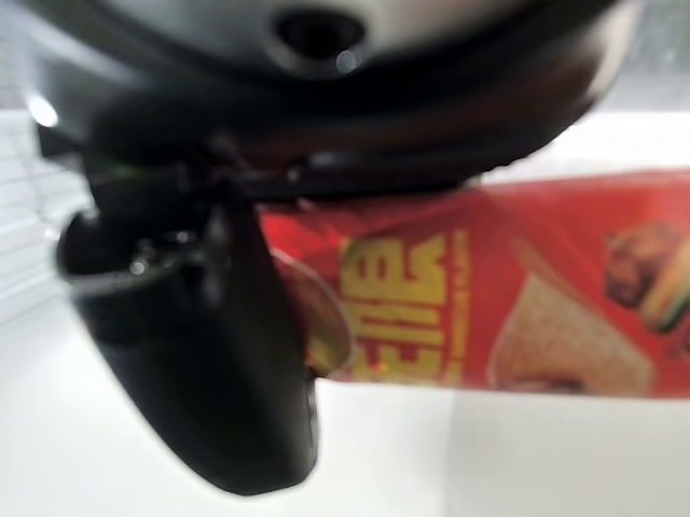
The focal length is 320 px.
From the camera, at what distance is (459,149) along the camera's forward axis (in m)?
0.06

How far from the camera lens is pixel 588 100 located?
2.39 inches

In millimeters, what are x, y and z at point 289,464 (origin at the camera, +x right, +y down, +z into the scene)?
(-14, 51, 84)

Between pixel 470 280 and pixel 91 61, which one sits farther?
pixel 470 280

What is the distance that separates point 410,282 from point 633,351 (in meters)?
0.05

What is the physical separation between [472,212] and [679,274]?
48 mm

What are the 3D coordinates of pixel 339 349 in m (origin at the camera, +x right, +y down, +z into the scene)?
(-0.001, 0.021, 0.087)

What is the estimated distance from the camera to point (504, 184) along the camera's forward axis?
8.1 centimetres

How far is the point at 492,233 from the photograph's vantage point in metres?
0.08

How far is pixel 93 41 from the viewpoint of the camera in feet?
0.15

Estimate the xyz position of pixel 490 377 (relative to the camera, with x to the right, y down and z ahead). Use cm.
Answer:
(3.7, 2.7, 8.2)

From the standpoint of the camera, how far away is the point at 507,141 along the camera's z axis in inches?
2.50

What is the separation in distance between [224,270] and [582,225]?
3.16 inches

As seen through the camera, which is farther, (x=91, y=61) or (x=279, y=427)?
(x=279, y=427)

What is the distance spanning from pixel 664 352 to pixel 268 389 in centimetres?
9.1

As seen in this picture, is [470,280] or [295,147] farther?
[470,280]

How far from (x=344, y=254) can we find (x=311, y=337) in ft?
0.08

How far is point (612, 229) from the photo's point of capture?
0.246ft

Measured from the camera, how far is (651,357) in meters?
0.07

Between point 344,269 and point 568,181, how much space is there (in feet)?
0.19

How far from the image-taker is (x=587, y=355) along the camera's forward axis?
7.7cm
